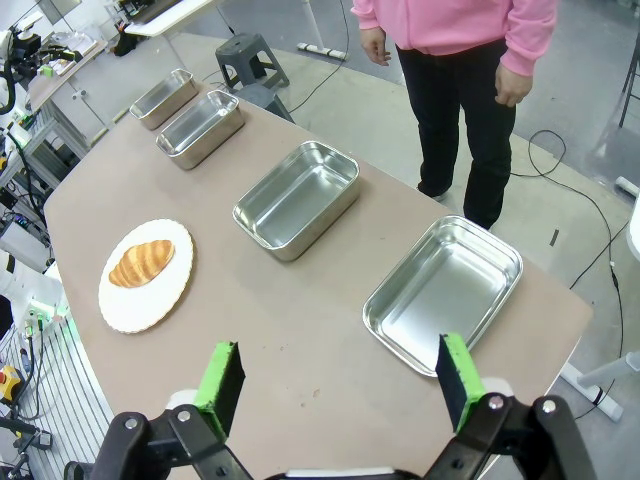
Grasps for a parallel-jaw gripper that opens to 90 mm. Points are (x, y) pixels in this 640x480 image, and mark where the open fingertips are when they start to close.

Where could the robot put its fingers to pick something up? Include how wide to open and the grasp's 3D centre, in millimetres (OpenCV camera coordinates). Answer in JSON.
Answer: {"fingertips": [[480, 312], [498, 327]], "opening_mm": 30, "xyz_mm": [202, 87, 396]}

